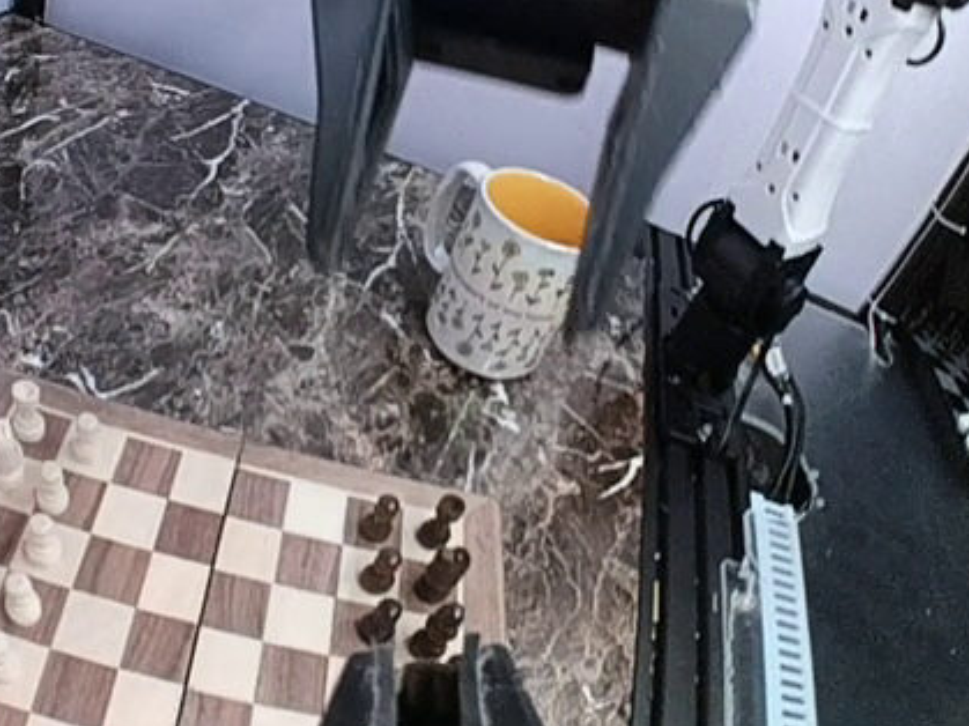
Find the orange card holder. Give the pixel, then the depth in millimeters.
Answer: orange card holder not visible
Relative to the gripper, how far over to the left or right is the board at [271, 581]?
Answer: left by 67 millimeters
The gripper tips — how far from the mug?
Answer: 393 millimeters
